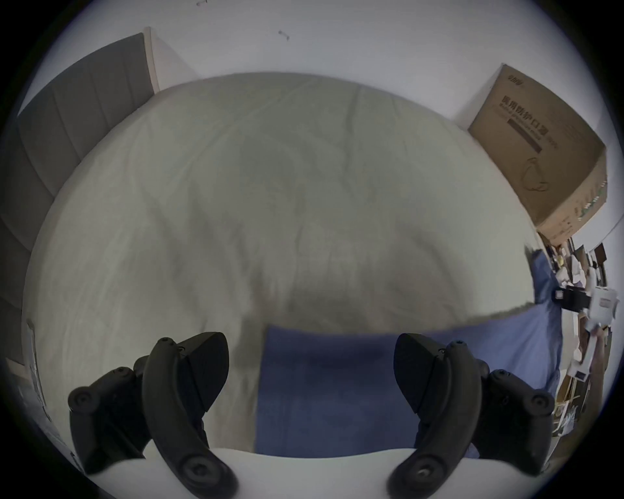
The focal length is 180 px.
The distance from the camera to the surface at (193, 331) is 0.101 metres.
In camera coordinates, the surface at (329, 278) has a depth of 0.133 metres.
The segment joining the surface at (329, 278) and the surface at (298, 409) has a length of 0.094 metres.
